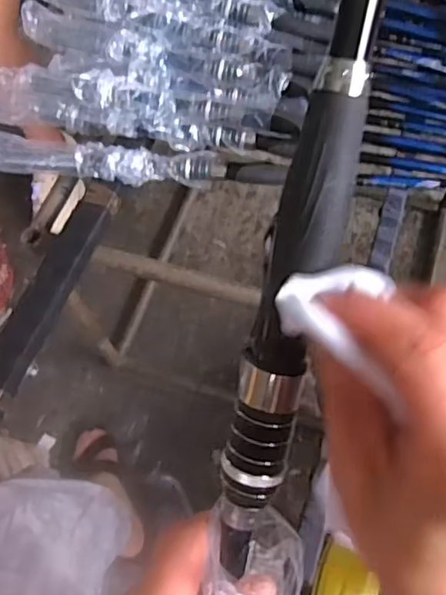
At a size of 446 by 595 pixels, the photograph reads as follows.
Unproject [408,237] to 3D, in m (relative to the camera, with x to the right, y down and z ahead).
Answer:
(0.378, -0.125, 1.212)

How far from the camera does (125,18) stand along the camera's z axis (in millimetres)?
724

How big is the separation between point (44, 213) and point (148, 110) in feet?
0.581

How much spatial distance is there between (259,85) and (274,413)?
0.556m

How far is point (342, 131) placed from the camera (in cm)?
20.2

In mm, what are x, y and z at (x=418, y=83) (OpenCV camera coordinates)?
(238, -262, 703)

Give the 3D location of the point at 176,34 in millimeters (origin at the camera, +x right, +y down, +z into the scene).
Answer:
(-57, -326, 712)

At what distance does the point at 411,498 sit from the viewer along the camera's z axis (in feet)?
0.644

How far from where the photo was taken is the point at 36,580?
0.568 m

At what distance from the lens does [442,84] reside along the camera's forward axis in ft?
2.289

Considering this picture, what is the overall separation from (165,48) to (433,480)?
2.154ft

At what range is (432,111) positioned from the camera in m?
0.679

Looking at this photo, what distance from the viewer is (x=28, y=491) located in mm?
645

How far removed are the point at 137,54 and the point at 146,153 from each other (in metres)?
0.138

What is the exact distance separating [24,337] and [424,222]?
0.863 meters

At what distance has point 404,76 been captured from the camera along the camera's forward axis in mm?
708

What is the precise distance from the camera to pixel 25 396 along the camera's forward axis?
1.166 meters

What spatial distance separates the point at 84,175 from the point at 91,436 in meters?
0.532
